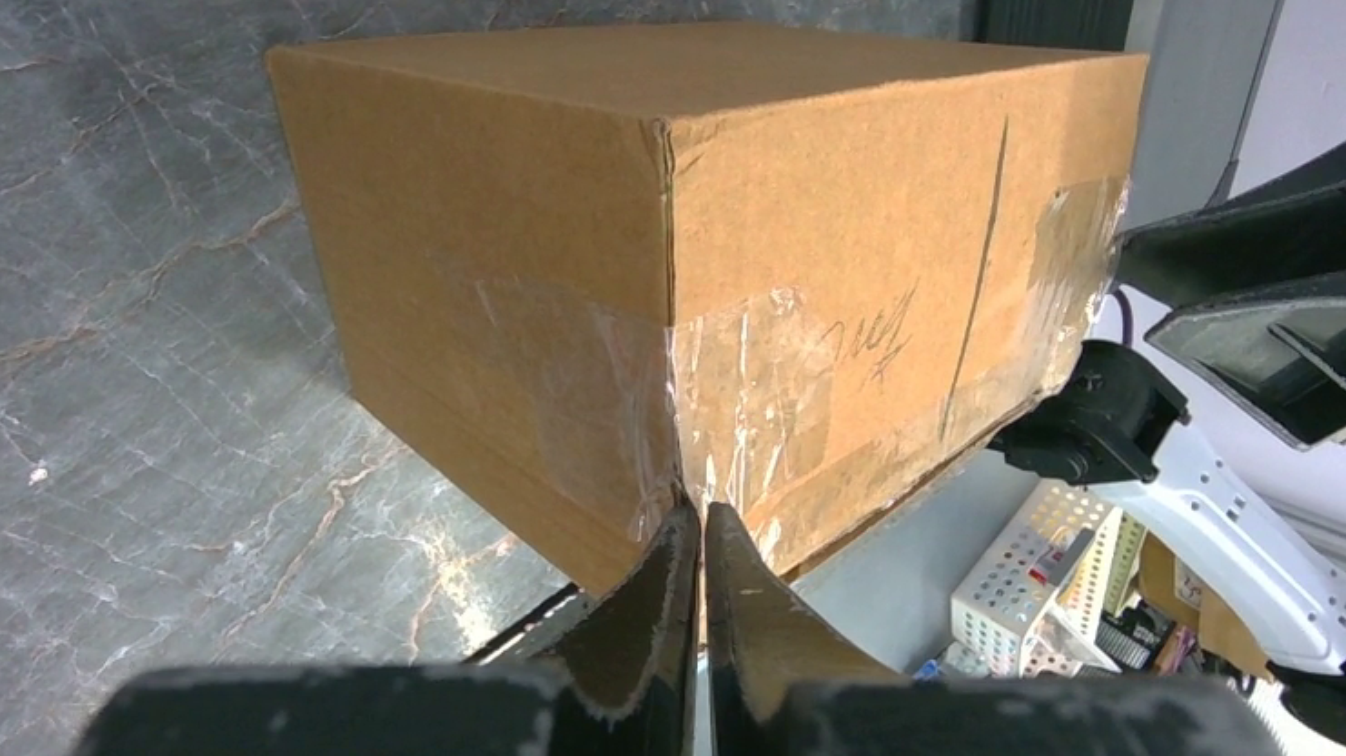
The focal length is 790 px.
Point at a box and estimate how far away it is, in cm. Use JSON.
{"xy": [711, 246], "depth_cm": 12.8}
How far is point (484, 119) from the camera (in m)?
0.14
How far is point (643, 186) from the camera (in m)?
0.12
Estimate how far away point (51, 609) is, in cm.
22.0
